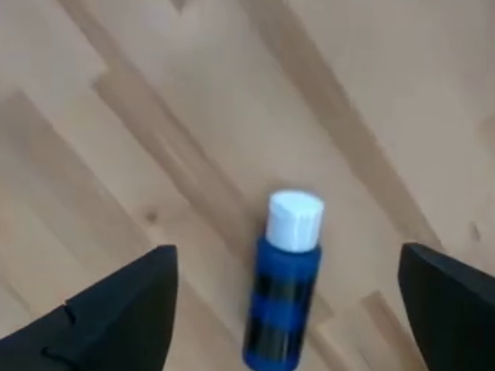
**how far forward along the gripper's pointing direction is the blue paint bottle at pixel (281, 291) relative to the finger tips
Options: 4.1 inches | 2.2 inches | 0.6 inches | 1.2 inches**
4.1 inches

